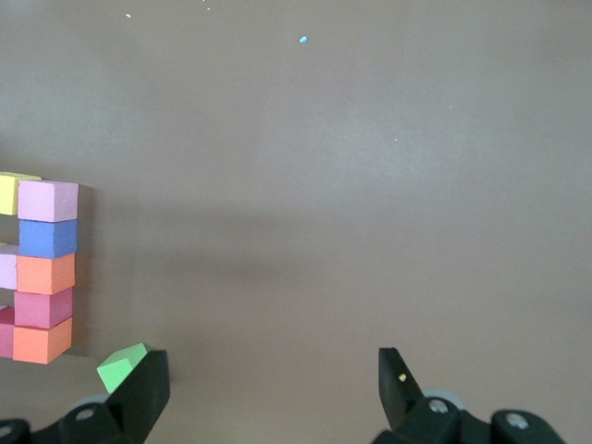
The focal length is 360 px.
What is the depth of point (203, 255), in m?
0.630
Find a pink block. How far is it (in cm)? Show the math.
Pixel: (38, 310)
Edges: (42, 294), (44, 327)
Span in the image = sqrt((44 - 42)^2 + (327 - 294)^2) = 33 px
True span: about 5.7 cm
Distance from the camera = focal length * true span / span in the image = 360 * 5.7 / 33 = 62.2 cm
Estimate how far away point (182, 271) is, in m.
0.635
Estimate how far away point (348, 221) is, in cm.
61.2
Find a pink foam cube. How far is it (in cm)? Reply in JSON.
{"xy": [6, 314], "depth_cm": 61.7}
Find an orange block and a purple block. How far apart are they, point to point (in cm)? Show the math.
Orange block: at (40, 346), depth: about 59.3 cm
Purple block: at (9, 252), depth: about 59.2 cm
Offset in the image plane: about 16.6 cm
Depth offset = 59.3 - 59.2 = 0.1 cm
Straight-line distance = sqrt(offset in the image plane^2 + depth offset^2) = sqrt(16.6^2 + 0.1^2) = 16.6 cm
